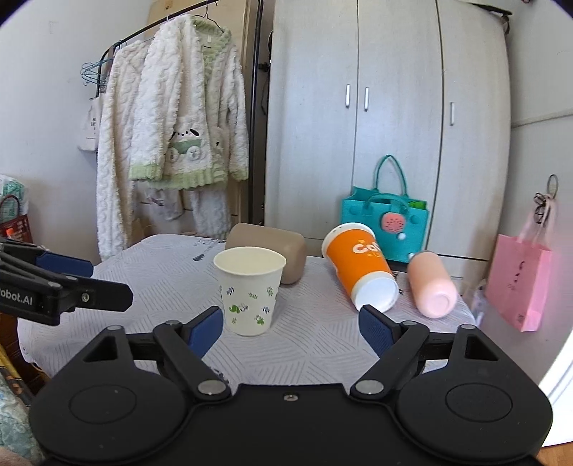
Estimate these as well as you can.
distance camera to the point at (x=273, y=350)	0.263 m
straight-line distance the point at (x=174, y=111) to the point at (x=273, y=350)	0.744 m
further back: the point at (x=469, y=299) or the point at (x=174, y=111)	the point at (x=469, y=299)
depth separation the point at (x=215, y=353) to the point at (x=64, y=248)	0.834 m
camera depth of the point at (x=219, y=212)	1.175 m
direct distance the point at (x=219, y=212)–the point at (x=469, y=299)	1.213 m
